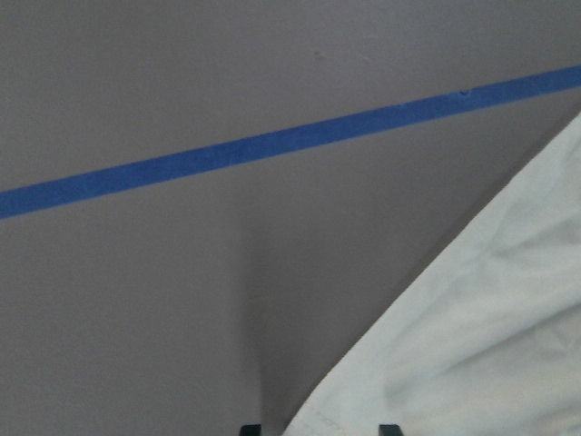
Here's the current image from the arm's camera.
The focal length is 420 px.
Input: What's the distance from my viewpoint to the spot at (282, 398), in mm?
Output: 166
Input: Can you tell how far the spot at (577, 76) is from the camera, in mm?
Output: 196
Input: Let me know whether the spot at (410, 391) is farther from the camera than 300mm.
Output: no
Input: Which has more distance from the camera: the spot at (136, 278) or the spot at (553, 149)?
Output: spot at (553, 149)
Input: depth of the spot at (151, 257)
In mm, please.
Output: 163
